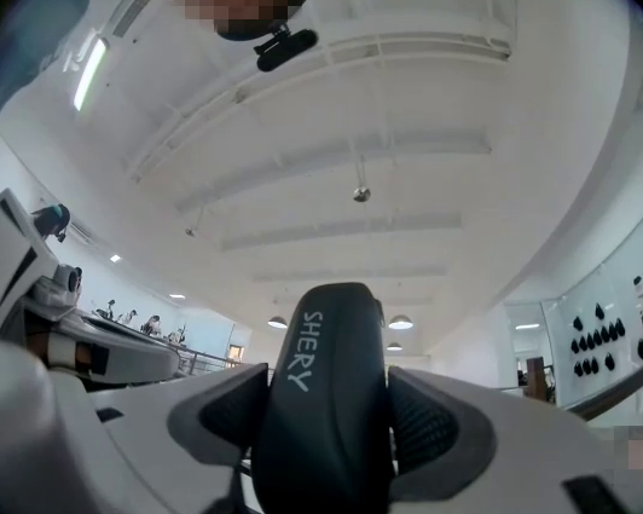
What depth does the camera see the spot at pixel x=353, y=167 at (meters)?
2.52
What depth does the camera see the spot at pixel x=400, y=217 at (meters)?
3.27
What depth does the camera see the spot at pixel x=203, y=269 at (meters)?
4.67
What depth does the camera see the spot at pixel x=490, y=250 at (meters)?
2.13
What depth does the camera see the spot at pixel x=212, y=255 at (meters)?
4.82
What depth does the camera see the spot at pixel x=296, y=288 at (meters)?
5.81
